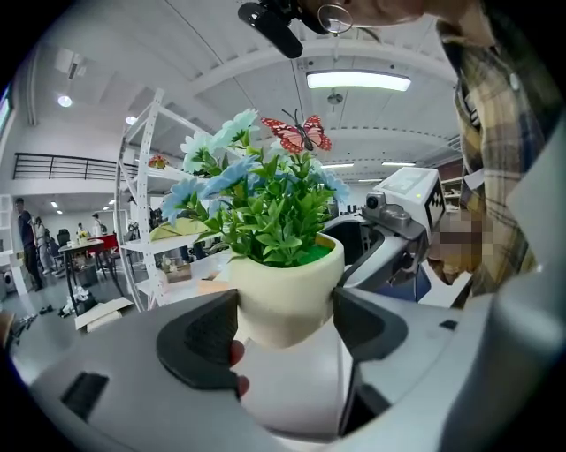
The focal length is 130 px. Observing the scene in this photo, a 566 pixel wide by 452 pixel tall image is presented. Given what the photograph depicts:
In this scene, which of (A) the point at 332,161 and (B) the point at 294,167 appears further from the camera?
(A) the point at 332,161

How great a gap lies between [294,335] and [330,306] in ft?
0.10

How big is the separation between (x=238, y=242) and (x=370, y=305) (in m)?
0.08

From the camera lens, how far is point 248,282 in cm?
7.4

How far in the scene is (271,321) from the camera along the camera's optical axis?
0.07 meters

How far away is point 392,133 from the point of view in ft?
7.38

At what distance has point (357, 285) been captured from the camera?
86 millimetres

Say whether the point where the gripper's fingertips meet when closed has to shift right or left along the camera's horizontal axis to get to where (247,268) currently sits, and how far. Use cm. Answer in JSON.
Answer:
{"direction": "left", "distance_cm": 3.0}

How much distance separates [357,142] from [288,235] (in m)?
3.96

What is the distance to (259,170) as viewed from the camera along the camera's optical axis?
0.08 metres

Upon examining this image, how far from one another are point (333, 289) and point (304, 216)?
52mm

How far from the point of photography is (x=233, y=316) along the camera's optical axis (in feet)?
0.23

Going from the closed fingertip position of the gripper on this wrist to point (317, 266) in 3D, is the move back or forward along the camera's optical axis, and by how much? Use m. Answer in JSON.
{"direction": "back", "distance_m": 0.037}

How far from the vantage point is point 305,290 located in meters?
0.07

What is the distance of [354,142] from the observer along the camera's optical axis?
286.0cm

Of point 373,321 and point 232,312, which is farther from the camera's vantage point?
point 232,312

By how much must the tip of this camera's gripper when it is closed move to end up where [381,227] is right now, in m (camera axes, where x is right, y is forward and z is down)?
(0.104, 0.025, -0.053)

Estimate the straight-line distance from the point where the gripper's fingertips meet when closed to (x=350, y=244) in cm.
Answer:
12.0

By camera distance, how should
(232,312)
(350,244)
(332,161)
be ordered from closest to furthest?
1. (232,312)
2. (350,244)
3. (332,161)

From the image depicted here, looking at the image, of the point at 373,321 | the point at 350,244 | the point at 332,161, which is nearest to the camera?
the point at 373,321

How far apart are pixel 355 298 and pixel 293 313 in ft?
0.12

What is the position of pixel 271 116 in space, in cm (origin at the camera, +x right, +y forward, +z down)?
(-24.1, 209.7, -210.7)

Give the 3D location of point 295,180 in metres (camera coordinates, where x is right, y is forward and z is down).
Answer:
(0.008, 0.091, -0.033)

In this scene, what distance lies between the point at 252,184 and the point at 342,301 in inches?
3.65

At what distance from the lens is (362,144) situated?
9.467 ft

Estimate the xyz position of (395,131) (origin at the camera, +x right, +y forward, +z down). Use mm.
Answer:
(2563, 2159, -2206)

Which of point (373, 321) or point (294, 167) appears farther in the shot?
point (294, 167)
